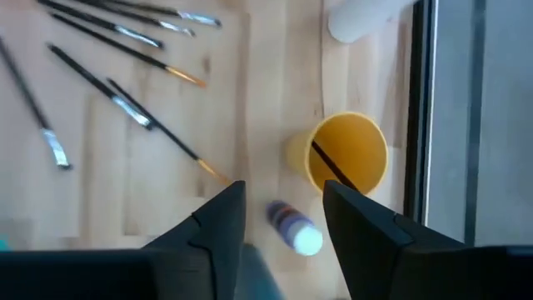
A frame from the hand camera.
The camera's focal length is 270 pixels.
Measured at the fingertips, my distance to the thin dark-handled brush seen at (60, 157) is 29 cm.
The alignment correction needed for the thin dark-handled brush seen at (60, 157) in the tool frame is 23 cm to the left and 5 cm down.
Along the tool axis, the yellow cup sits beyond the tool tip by 17 cm.
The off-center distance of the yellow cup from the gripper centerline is 7 cm to the right.
